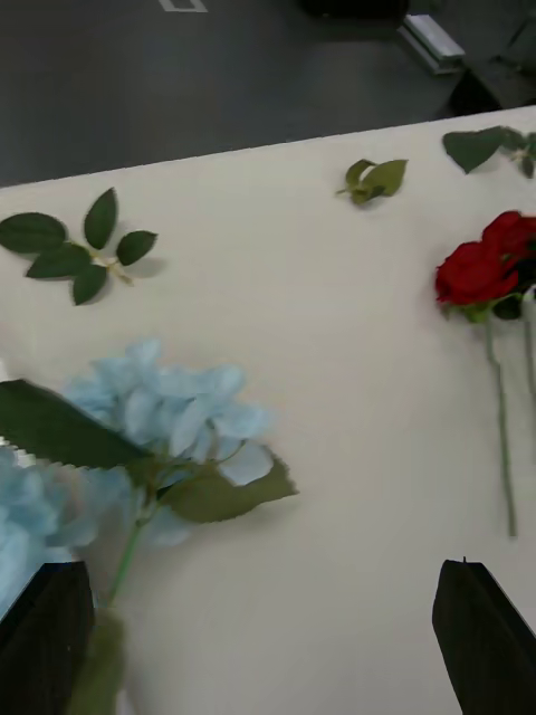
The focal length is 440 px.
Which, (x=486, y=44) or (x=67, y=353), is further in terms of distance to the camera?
(x=486, y=44)

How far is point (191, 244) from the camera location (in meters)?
0.461

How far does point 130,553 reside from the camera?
30.7cm

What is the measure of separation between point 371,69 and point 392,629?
8.626 feet

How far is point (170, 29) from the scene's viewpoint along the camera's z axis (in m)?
2.035

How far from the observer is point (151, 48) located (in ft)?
6.341

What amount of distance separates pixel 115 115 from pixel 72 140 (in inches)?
8.72

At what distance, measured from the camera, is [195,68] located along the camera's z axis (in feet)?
6.359

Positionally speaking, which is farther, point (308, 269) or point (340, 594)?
point (308, 269)

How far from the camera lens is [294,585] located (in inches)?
13.11

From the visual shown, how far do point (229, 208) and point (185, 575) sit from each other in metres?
0.375

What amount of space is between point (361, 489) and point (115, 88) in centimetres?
194.3

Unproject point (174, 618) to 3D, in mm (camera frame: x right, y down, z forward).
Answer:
(-64, 183, 305)

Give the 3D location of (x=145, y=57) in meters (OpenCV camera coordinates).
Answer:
(-0.524, -1.315, 1.893)

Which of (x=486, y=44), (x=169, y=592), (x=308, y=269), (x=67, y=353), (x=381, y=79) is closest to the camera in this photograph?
(x=169, y=592)

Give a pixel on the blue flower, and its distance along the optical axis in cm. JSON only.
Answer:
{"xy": [168, 409], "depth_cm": 28.9}

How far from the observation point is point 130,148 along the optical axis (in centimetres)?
161.4

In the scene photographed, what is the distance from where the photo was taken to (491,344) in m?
0.493
